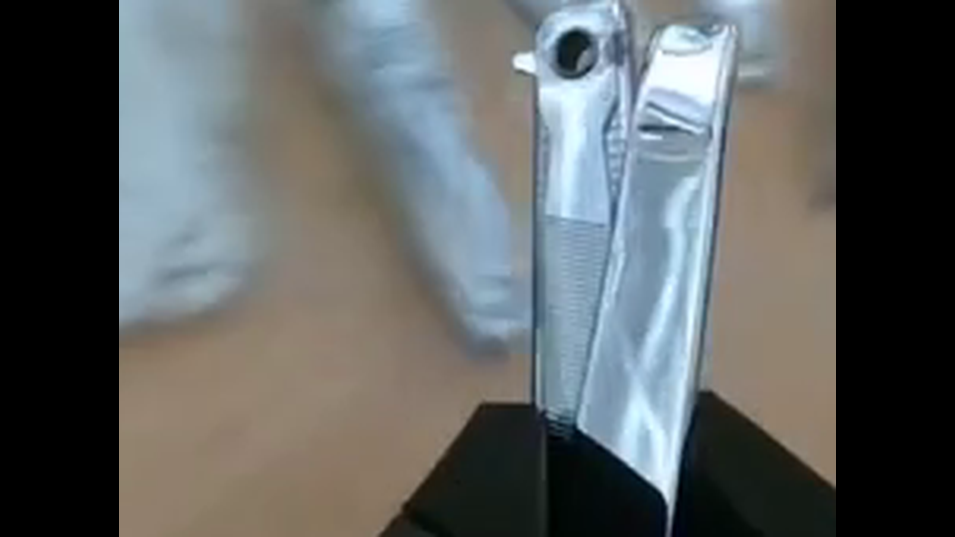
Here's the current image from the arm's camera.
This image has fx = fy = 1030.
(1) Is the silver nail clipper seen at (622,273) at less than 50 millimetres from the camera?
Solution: No
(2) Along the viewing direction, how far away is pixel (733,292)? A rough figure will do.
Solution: 199 millimetres
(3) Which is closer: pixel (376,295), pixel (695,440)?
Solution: Pixel (695,440)
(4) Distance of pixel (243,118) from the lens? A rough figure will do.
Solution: 180 millimetres
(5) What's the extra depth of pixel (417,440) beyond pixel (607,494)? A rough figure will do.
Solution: 92 millimetres
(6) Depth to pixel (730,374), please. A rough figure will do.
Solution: 195 millimetres
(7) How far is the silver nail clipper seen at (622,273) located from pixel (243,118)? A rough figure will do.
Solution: 107 millimetres
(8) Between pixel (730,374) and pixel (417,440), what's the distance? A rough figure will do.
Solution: 62 millimetres
